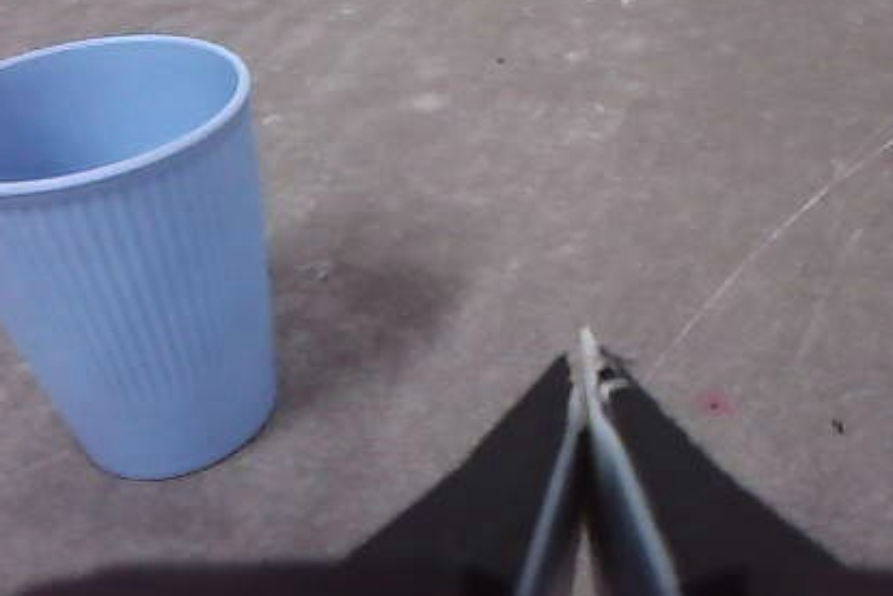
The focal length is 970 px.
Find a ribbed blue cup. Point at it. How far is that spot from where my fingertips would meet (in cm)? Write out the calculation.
Where the fingertips would meet: at (585, 379), depth ~ 13.4 cm
Ribbed blue cup: at (165, 271), depth ~ 23.9 cm
Forward = object depth - fingertip depth = 23.9 - 13.4 = 10.5 cm
Right of the fingertips ~ -10.3 cm
Down from the fingertips ~ -0.6 cm
Total distance = sqrt(forward**2 + right**2 + down**2) = sqrt(10.5**2 + (-10.3)**2 + (-0.6)**2) = 14.7 cm
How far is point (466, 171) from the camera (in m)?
0.42
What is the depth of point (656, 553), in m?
0.08
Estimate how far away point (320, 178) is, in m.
0.42
